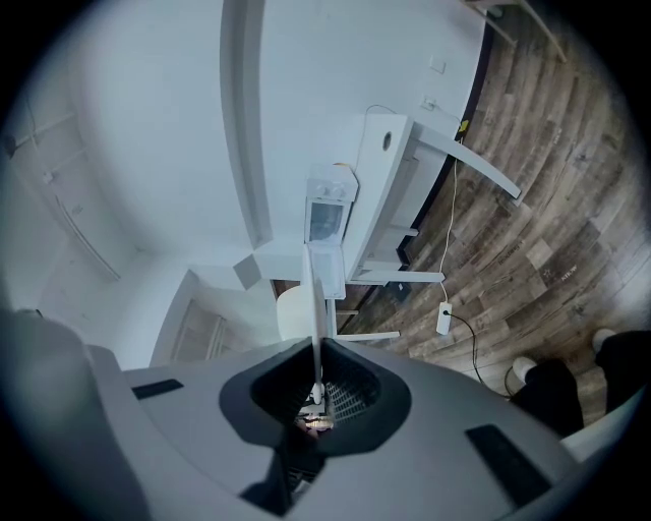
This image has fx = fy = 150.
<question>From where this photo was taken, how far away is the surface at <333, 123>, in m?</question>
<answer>0.728 m</answer>
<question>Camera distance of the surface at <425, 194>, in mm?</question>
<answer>1070 mm</answer>
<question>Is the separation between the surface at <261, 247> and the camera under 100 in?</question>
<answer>yes</answer>
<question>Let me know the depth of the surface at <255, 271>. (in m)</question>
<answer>1.447 m</answer>
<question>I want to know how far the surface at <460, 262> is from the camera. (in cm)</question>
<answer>86.8 cm</answer>
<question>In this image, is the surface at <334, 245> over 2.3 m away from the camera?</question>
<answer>no</answer>
